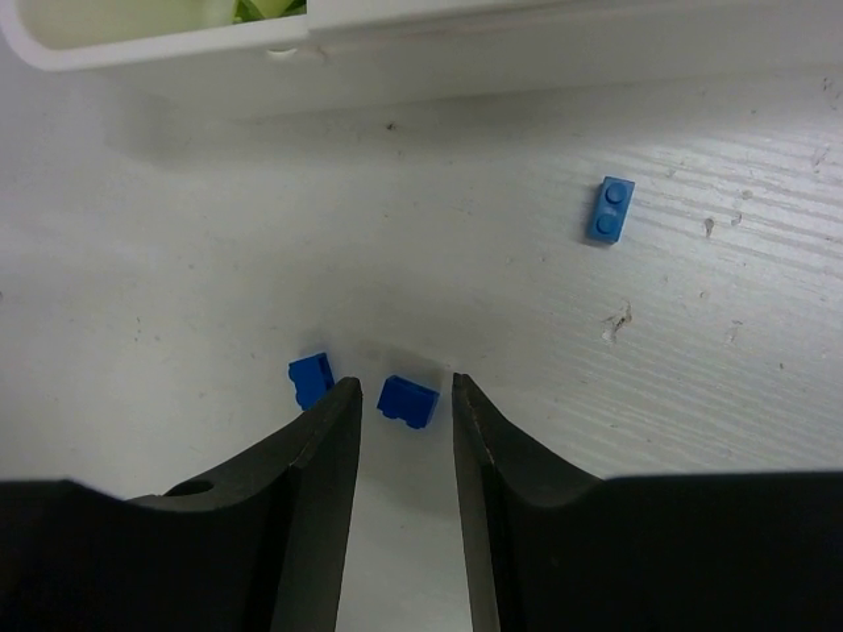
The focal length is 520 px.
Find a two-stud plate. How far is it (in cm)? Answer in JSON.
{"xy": [609, 211], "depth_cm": 13.5}
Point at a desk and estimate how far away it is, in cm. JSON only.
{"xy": [527, 303], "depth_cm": 15.0}
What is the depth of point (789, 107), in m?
0.131
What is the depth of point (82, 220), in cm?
18.3
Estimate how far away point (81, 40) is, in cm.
12.4
